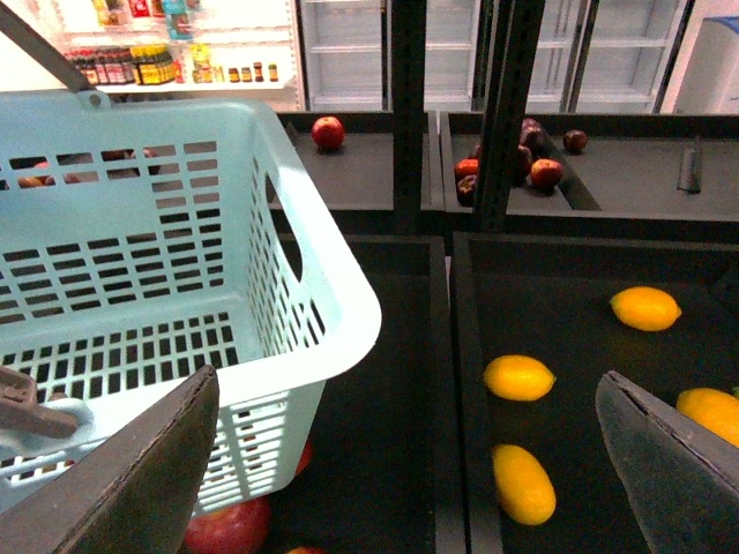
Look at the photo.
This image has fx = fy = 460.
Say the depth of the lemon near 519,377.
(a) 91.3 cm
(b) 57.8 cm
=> b
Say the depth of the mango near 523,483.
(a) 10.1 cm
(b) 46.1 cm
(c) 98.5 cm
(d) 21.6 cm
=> b
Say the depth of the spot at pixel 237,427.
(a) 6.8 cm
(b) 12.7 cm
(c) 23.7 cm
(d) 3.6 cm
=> c
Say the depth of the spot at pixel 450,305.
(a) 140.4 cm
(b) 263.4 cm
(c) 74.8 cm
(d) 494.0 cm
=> c
